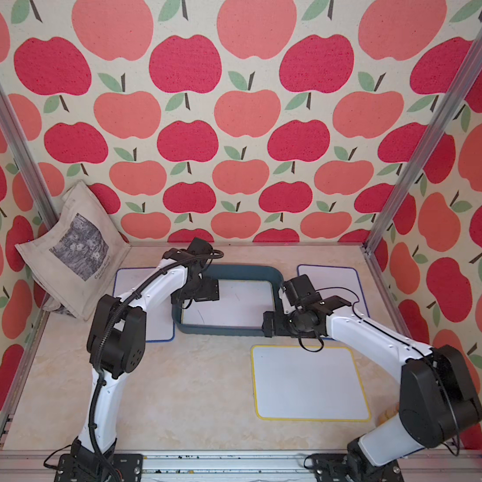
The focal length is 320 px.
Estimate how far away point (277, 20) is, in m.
0.760
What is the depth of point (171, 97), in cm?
88.6
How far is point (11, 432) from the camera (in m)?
0.818
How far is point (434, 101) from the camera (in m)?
0.873
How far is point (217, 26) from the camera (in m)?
0.771
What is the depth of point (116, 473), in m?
0.748
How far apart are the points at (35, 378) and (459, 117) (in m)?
1.352
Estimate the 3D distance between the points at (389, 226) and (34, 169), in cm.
122.3
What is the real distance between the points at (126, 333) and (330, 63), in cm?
83.6
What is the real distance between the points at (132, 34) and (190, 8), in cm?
14.8
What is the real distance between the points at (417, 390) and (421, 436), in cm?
7.7
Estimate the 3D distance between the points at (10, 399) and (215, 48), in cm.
109.5
